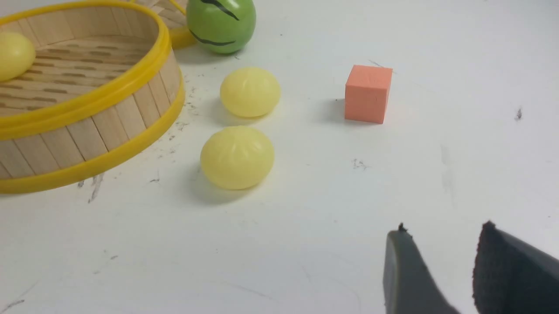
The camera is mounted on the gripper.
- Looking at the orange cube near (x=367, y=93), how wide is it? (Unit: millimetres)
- 36 mm.
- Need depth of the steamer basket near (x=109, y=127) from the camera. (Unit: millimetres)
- 309 mm.
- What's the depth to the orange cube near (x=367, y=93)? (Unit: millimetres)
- 330 mm.
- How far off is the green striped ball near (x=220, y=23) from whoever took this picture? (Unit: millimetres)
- 404 mm.
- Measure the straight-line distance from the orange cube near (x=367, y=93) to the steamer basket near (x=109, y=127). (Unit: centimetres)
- 20.8 cm.
